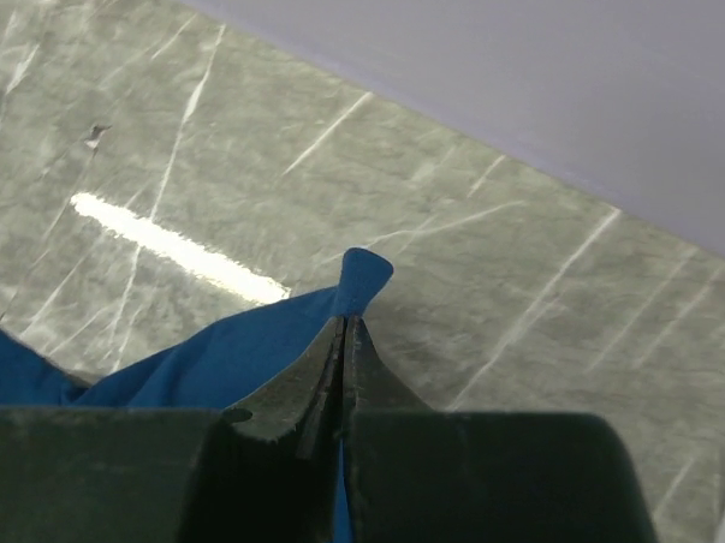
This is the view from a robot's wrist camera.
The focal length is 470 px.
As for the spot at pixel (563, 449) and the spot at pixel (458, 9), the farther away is the spot at pixel (458, 9).
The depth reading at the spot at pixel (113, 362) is 24.7 centimeters.
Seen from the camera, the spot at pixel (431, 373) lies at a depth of 24.6 centimeters.
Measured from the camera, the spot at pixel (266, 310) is 24.9 centimeters away.
